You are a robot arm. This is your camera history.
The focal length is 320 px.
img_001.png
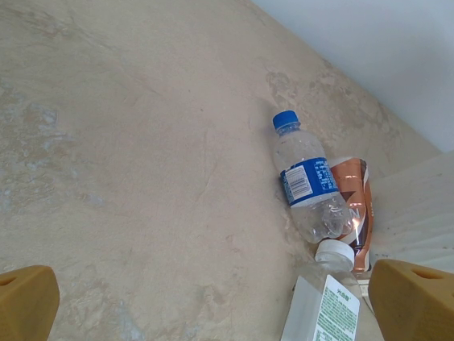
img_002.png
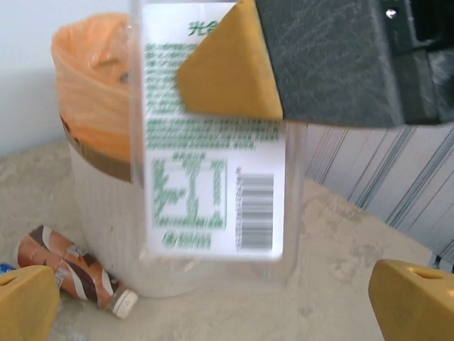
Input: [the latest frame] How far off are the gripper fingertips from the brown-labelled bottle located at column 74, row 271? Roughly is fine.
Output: 35 cm
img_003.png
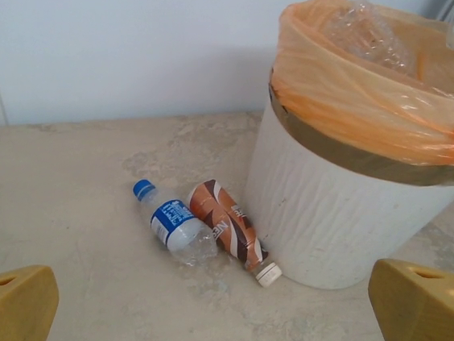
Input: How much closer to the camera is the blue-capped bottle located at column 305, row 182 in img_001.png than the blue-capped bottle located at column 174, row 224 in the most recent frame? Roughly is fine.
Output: 6 cm
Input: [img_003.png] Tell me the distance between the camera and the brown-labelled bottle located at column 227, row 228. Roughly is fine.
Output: 42 cm
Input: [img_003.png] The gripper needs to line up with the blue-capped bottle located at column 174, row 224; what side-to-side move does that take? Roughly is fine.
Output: Left 4 cm
